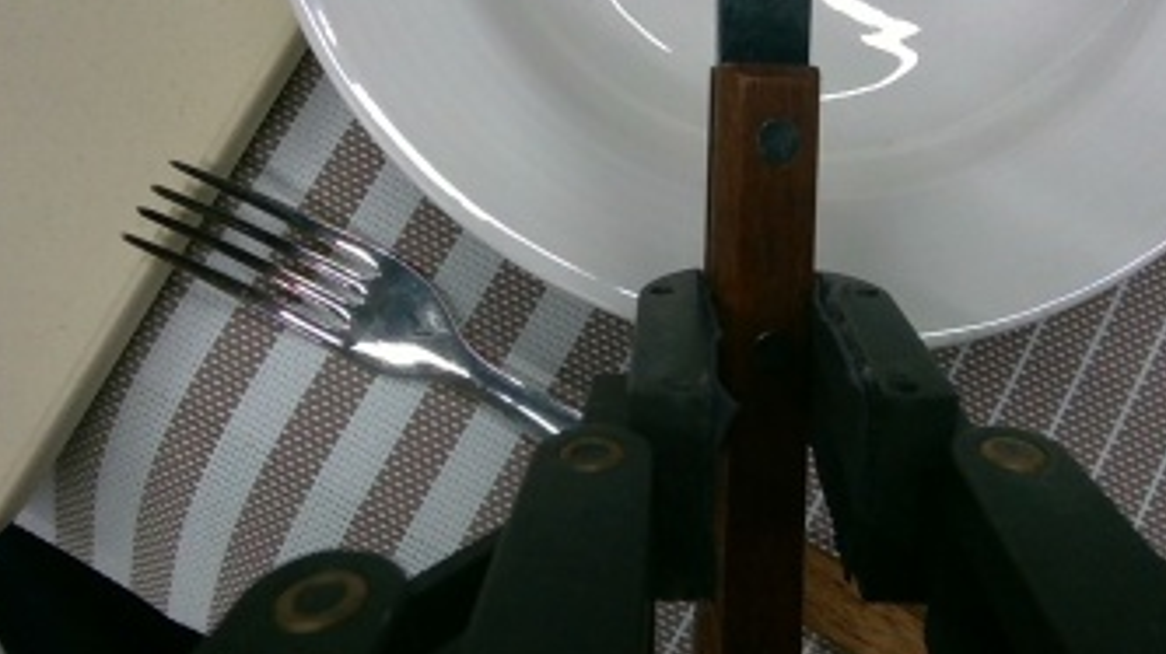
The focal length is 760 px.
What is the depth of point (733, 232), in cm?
8.6
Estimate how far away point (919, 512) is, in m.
0.07
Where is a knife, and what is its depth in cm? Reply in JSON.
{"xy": [761, 187], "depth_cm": 8.4}
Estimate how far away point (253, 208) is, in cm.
16.4
